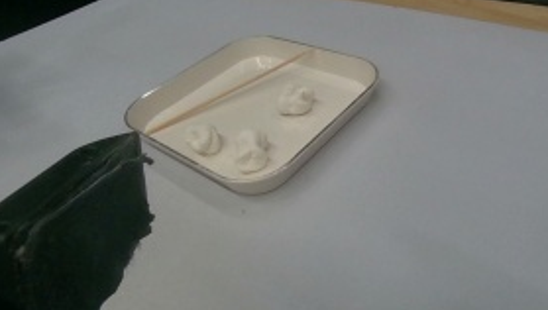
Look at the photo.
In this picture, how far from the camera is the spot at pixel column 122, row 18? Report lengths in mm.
530 millimeters
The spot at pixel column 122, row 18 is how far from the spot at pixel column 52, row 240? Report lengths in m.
0.522 meters
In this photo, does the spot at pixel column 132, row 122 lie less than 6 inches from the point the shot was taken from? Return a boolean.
false
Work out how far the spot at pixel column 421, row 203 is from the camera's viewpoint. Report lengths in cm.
23.0 centimeters
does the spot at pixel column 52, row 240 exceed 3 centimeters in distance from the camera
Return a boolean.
true
